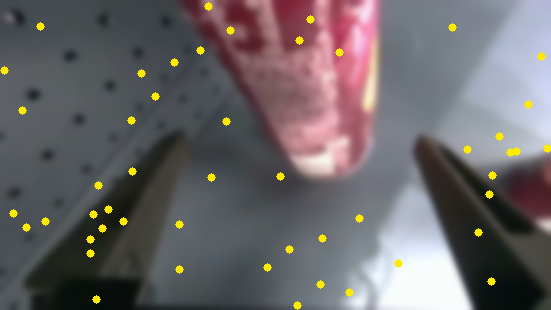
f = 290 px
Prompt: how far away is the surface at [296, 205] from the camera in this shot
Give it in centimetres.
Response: Roughly 20.5 cm from the viewpoint.

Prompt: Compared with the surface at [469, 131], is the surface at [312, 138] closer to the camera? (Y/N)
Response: Y

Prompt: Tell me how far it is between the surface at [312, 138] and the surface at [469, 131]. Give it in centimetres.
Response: They're about 13.4 cm apart.

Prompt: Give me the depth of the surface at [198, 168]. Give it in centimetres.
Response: It's about 23.2 cm away.

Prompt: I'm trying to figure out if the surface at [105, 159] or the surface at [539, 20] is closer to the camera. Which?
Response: It looks like the surface at [105, 159] is nearer.

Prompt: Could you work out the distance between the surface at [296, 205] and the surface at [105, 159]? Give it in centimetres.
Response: Close to 13.0 cm.

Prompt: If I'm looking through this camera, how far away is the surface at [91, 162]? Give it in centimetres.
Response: 18.0 cm, roughly.

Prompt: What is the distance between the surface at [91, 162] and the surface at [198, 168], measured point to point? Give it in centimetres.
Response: Looks like 7.5 cm.

